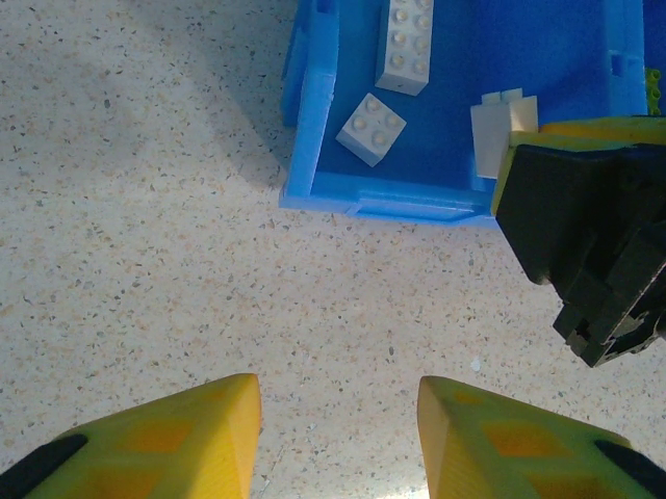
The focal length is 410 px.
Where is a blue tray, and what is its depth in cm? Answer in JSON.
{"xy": [572, 52], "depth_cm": 20.9}
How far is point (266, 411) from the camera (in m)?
0.24
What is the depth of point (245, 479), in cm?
8.1
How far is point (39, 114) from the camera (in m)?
0.23
